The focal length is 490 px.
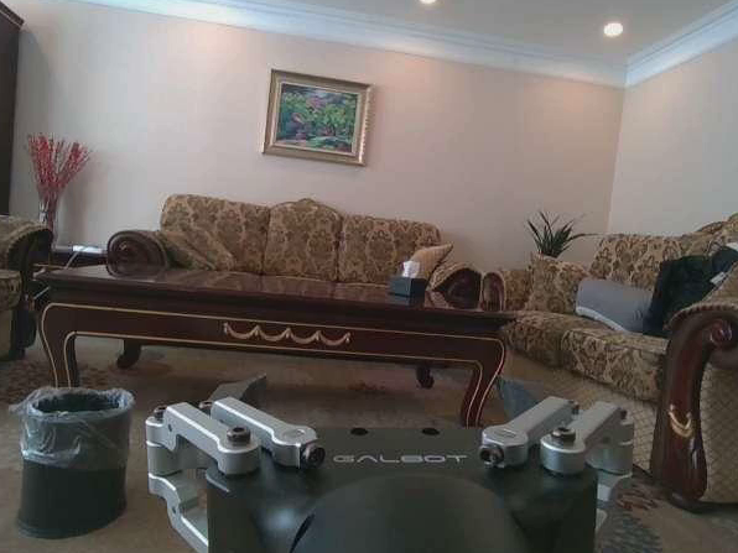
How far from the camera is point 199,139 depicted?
3703mm

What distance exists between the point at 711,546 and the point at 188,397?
6.075 ft

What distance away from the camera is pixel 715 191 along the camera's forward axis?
3.23 metres

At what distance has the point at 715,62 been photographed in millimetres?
3346

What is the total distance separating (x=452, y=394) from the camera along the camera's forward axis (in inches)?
100.33

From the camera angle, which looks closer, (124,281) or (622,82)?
(124,281)

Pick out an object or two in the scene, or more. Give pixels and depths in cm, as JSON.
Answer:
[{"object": "trash bin", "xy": [72, 458], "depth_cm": 103.9}]

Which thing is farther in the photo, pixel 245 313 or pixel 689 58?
pixel 689 58

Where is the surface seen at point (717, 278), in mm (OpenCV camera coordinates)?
(1221, 9, 1708)

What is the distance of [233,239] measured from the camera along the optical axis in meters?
3.46

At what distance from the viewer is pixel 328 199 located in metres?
3.88

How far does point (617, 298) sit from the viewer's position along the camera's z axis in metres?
2.33

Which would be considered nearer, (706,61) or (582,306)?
(582,306)

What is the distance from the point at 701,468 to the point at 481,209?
2.84 metres

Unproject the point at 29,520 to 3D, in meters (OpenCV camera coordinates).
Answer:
(-0.756, 0.544, 1.056)

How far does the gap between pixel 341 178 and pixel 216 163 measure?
3.217 ft

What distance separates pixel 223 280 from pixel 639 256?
219.9cm

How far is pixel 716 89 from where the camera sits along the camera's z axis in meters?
3.31
